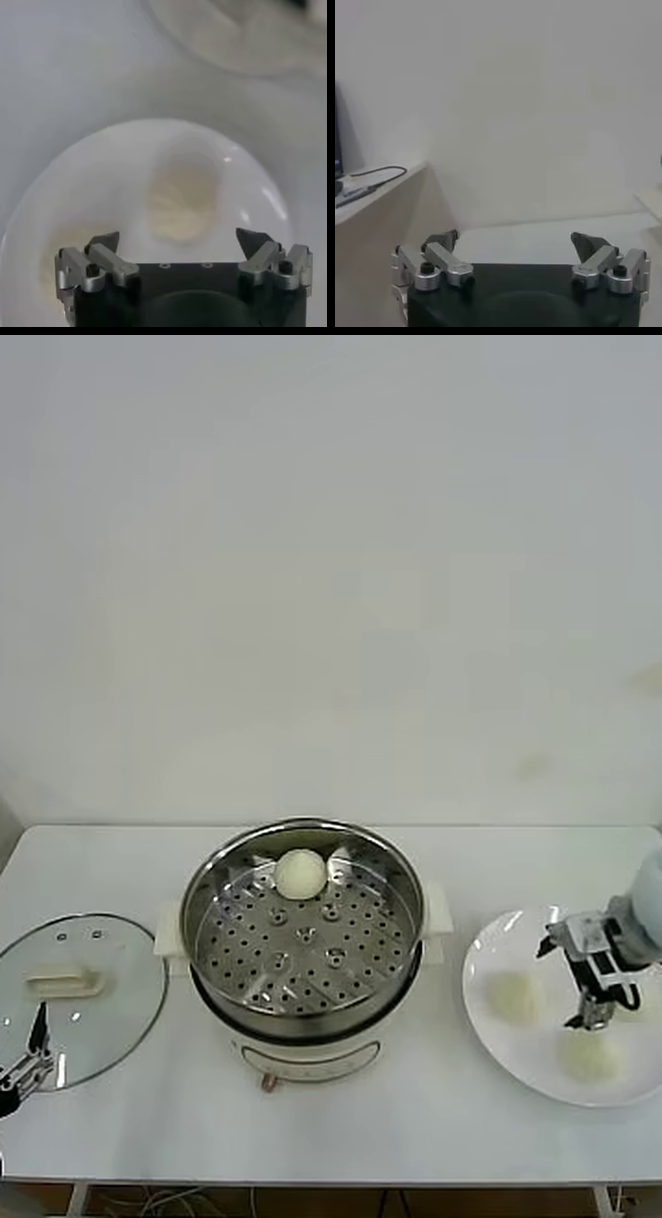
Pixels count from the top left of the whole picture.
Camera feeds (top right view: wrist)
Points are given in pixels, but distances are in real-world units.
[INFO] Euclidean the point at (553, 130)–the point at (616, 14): 283 millimeters
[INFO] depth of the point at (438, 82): 741 millimeters
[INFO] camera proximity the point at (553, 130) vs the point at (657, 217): the point at (657, 217)
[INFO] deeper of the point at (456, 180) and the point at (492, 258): the point at (456, 180)
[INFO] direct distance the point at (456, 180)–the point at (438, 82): 258 millimeters
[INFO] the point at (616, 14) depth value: 629 millimeters
